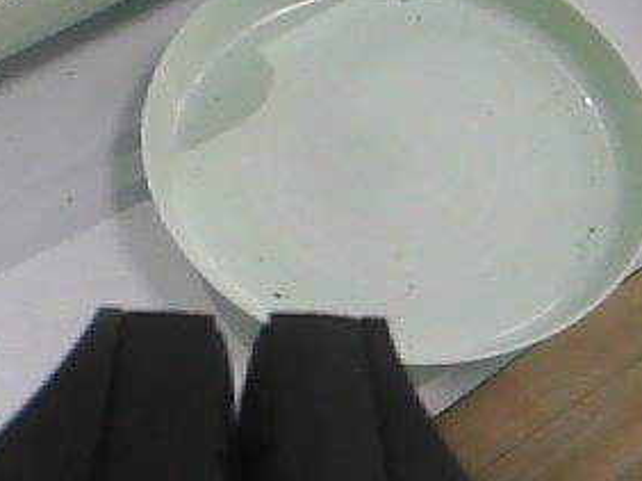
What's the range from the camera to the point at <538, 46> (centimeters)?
roughly 44.4 cm
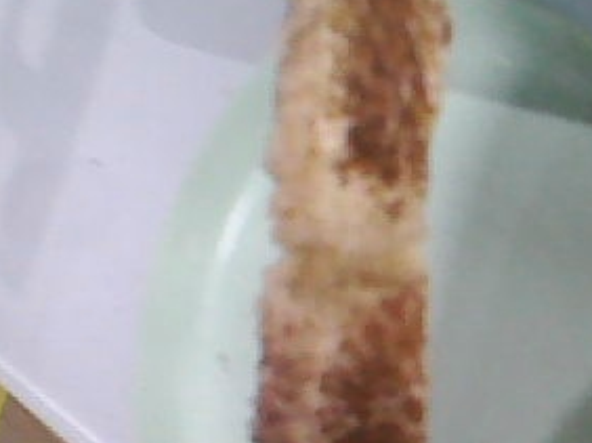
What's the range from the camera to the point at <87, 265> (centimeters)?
roughly 38.1 cm
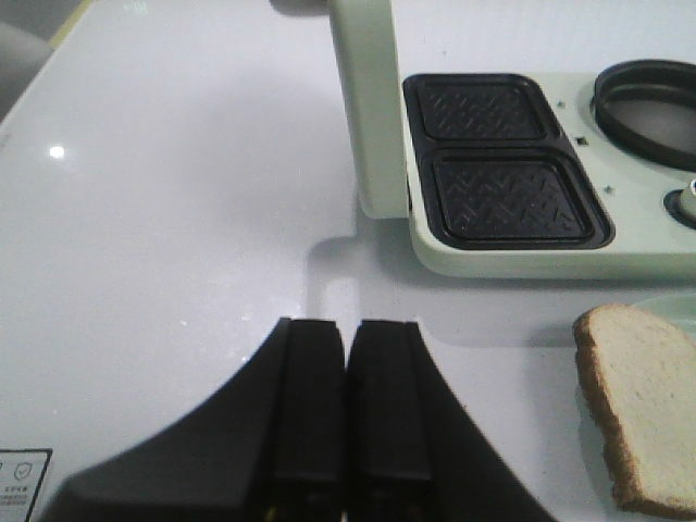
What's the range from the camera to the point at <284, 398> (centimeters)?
roughly 8.9 cm
